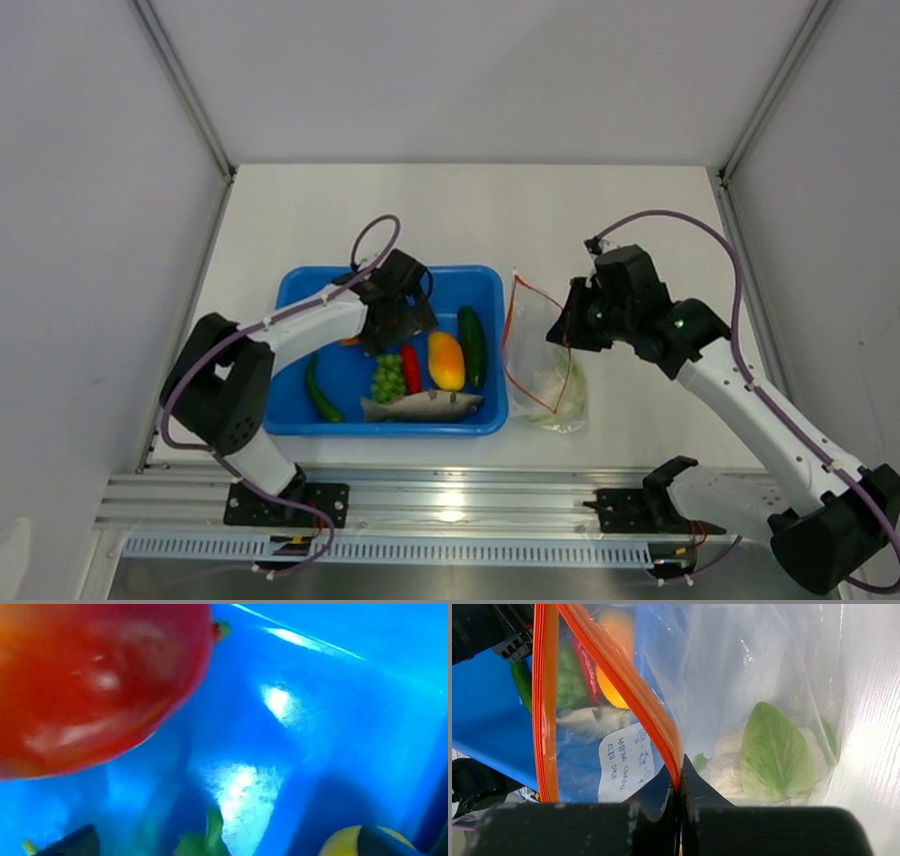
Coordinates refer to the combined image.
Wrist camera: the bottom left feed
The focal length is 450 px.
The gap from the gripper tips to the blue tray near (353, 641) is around 82 millimetres.
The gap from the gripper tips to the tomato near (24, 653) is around 81 millimetres.
